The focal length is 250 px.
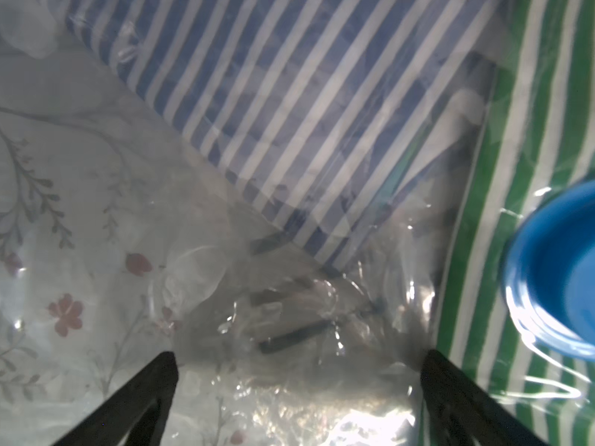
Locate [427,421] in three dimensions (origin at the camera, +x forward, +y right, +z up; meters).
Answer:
(0.104, 0.054, -0.077)

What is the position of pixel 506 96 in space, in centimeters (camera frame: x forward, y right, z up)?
(8.0, 6.7, 3.8)

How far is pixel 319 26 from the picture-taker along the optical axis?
0.093 metres

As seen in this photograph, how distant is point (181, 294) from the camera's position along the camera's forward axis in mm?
107

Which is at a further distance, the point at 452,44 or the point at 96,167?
the point at 96,167

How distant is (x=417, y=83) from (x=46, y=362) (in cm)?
18.7

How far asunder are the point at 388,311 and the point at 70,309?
13.8 cm

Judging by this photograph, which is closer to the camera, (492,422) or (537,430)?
(492,422)

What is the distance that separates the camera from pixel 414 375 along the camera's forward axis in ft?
0.340

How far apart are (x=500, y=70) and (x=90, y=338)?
185 millimetres

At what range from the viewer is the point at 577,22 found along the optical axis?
0.076 meters

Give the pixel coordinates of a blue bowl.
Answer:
[590,266]

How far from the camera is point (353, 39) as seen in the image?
90 millimetres

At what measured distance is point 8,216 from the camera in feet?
0.361

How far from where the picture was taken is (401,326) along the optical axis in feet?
0.335

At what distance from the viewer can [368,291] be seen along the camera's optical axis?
103 mm

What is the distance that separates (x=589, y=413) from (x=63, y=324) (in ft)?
0.721

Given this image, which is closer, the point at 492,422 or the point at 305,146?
the point at 492,422
